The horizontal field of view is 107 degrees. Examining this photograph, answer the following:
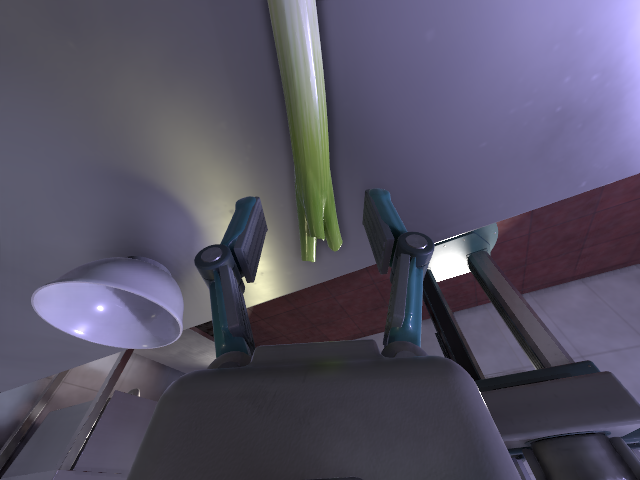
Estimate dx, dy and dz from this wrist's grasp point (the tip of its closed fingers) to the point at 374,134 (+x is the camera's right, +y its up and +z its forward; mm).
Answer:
(42, 64, 33)

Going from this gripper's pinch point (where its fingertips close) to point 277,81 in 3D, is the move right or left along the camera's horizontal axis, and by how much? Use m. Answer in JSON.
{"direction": "left", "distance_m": 0.023}

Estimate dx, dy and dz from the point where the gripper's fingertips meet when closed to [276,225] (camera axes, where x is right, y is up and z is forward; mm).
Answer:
(-37, 3, 83)

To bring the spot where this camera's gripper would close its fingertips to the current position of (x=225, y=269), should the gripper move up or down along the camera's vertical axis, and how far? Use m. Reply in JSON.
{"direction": "down", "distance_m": 0.022}

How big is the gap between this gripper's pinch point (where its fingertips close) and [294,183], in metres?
0.068

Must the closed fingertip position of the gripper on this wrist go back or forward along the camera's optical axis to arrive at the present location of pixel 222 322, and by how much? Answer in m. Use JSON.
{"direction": "back", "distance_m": 0.058}

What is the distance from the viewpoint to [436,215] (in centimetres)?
21.9

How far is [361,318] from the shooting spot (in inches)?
73.66

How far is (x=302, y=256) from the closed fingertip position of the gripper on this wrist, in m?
0.101

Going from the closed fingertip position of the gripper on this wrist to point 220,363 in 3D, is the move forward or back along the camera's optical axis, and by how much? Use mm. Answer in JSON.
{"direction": "back", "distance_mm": 69}

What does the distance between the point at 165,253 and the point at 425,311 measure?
1944 mm

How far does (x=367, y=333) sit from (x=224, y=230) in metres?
2.048

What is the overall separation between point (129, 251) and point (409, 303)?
0.266 metres

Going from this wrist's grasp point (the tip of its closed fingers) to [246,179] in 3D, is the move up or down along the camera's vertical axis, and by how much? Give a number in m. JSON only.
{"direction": "up", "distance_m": 0.037}

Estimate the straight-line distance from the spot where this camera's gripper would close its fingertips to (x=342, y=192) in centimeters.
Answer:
7.3

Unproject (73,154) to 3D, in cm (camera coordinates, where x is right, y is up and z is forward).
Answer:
(-17.5, 6.1, 17.0)

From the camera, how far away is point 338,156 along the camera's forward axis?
0.178 m

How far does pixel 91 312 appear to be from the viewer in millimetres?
239

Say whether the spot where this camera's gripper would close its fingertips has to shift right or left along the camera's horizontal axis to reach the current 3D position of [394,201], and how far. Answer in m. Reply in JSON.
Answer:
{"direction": "right", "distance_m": 0.068}

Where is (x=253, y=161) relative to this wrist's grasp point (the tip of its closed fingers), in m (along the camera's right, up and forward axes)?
(-0.046, 0.048, 0.042)
